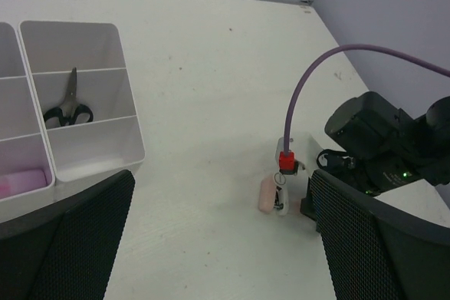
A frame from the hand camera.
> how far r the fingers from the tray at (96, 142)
around 25.0 centimeters
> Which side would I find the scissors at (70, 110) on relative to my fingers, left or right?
left
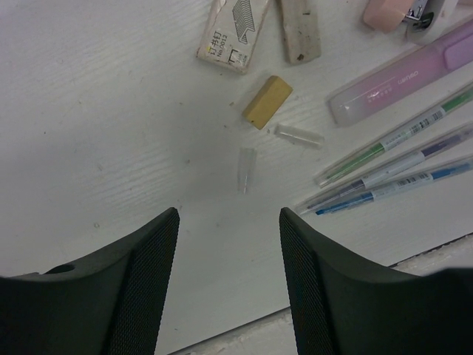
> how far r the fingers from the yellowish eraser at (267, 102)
around 8.0 centimeters
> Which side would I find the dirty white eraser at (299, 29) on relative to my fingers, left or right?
right
